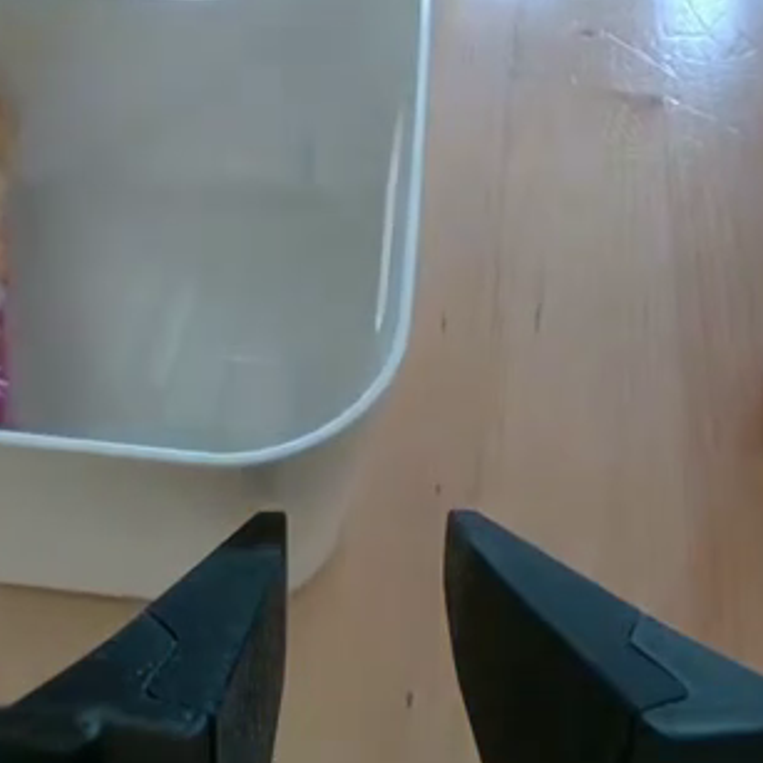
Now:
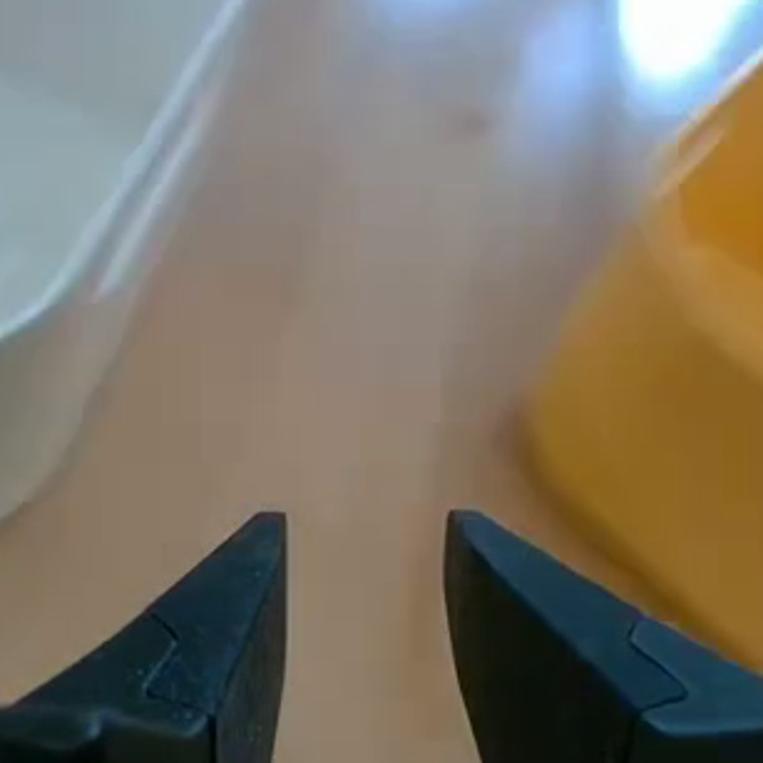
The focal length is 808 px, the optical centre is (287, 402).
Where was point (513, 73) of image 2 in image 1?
[667, 47]
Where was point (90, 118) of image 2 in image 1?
[262, 199]
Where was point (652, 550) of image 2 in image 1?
out of view
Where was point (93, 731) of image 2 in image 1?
on the gripper
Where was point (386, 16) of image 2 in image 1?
[520, 25]
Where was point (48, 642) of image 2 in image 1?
[338, 720]
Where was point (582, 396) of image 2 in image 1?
out of view
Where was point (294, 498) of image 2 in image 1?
[548, 535]
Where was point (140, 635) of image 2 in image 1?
on the gripper
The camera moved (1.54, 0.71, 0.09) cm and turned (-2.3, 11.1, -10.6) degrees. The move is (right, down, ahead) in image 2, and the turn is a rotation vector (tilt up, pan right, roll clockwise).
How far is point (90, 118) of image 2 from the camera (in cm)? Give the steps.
Same point in image 1: (262, 199)
Lens distortion: small
Corrected for the turn = (262, 199) rotated by (2.3, -11.1, 10.6) degrees = (145, 144)
Shift in x = 145 − 90 = 55 px
Pixels from centre = 145 − 287 = -142 px
Depth = (focal length × move right − pixels from centre × move ahead) ÷ shift = (808 × 1.54 − (-142) × 0.09) ÷ 55 = (1244.32 − (-12.78)) ÷ 55 = 1257.1 ÷ 55 = 22.9 cm
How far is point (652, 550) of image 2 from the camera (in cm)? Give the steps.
Same point in image 1: out of view, so can't triangulate
Depth by eye ≈ 18.3 cm
